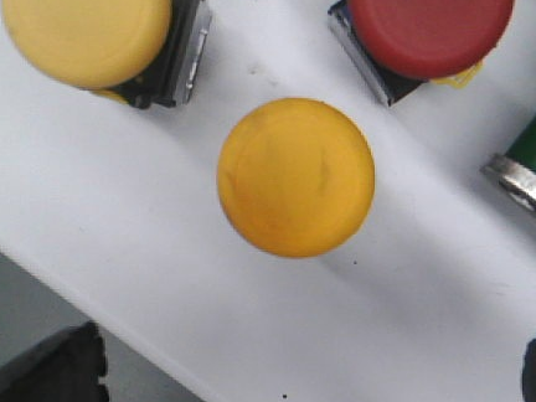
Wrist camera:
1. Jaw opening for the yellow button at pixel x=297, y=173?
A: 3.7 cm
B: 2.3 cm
A
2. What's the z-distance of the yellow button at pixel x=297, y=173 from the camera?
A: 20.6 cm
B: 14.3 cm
B
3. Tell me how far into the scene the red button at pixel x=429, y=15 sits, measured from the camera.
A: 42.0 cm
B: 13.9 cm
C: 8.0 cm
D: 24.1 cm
B
